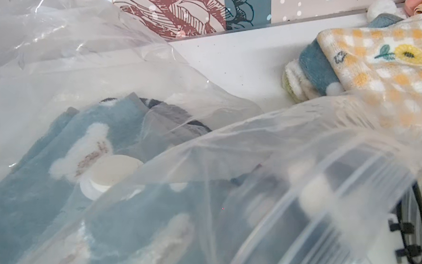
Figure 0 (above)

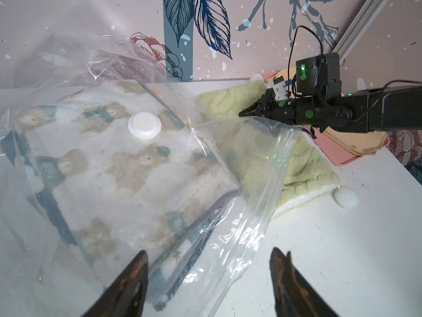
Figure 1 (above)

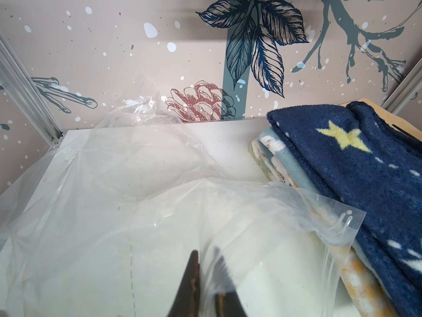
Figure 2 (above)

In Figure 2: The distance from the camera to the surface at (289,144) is 13.4 inches.
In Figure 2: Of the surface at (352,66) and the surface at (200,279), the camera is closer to the surface at (200,279).
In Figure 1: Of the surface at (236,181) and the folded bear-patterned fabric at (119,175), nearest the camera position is the folded bear-patterned fabric at (119,175).
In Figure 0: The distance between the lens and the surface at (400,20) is 16.2 inches.
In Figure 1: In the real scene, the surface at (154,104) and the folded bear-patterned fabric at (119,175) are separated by 6.4 inches, point to point.
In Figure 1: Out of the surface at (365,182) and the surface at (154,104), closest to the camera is the surface at (154,104).
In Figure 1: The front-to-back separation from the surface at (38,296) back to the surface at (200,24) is 10.0 inches.
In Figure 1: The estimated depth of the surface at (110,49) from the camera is 18.5 inches.
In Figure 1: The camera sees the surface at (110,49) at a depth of 18.5 inches.
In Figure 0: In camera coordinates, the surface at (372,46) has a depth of 13.7 inches.
